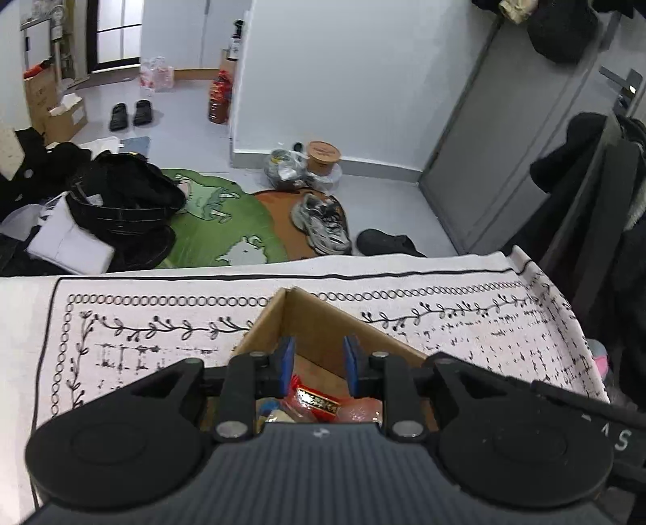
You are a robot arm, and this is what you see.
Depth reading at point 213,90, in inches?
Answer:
48.1 inches
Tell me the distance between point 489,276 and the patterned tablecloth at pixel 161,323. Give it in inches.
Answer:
17.1 inches
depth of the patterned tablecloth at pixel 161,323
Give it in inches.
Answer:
10.5 inches
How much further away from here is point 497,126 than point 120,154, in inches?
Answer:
7.5 inches
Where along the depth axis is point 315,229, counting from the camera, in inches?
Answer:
37.2 inches
